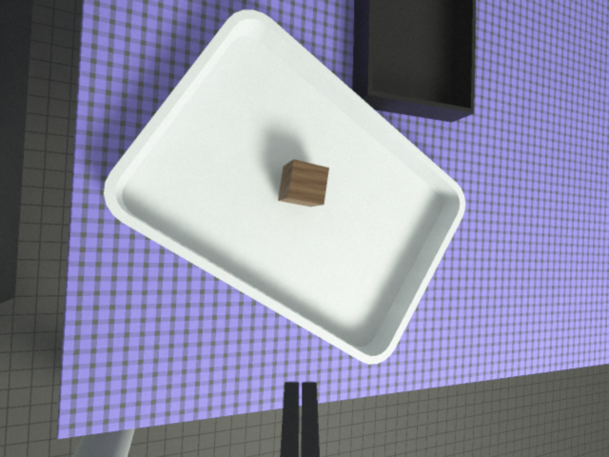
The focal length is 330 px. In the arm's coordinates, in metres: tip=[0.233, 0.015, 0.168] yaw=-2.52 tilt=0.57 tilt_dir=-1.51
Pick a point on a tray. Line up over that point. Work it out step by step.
Tray: at (235, 178)
Where the gripper would land: (231, 291)
Gap right in the image: about 0.003 m
Gap up in the image: about 0.110 m
Image right, in the arm's axes = (cos(yaw), sin(yaw)) = (cos(-2.52), sin(-2.52)) = (-0.813, -0.582)
Image up, in the arm's axes = (-sin(yaw), cos(yaw)) = (0.582, -0.813)
Move = gap right * image right + gap up * image up = 0.003 * (-0.813, -0.582) + 0.110 * (0.582, -0.813) = (0.062, -0.091) m
Goal = tip + move = (0.233, 0.015) + (0.062, -0.091) = (0.295, -0.076) m
Distance to move = sqrt(0.062^2 + (-0.091)^2) = 0.110 m
Already lined up (within 0.02 m)? 0.110 >= 0.02, so no
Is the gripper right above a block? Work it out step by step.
Block: at (304, 184)
Where the gripper would land: (231, 291)
Gap right in the image: about 0.060 m
Gap up in the image: about 0.103 m
Image right, in the arm's axes = (cos(yaw), sin(yaw)) = (cos(-2.52), sin(-2.52)) = (-0.813, -0.582)
Image up, in the arm's axes = (-sin(yaw), cos(yaw)) = (0.582, -0.813)
Move = gap right * image right + gap up * image up = 0.060 * (-0.813, -0.582) + 0.103 * (0.582, -0.813) = (0.011, -0.119) m
Goal = tip + move = (0.233, 0.015) + (0.011, -0.119) = (0.244, -0.104) m
Distance to move = sqrt(0.011^2 + (-0.119)^2) = 0.120 m
Lined up (within 0.02 m)? 0.120 >= 0.02, so no
